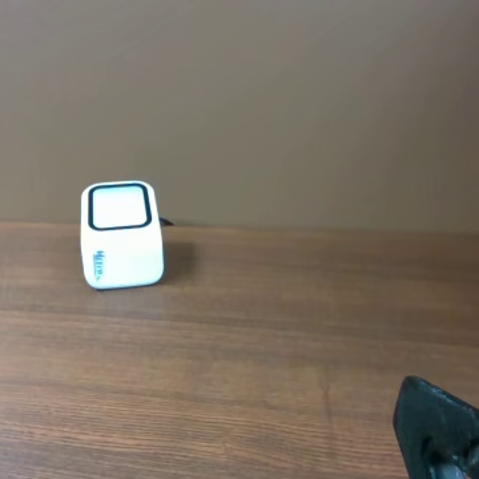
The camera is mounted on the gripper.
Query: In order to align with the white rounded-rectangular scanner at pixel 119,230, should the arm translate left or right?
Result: left
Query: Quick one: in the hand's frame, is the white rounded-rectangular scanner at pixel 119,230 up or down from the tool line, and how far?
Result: down by 4.8 inches
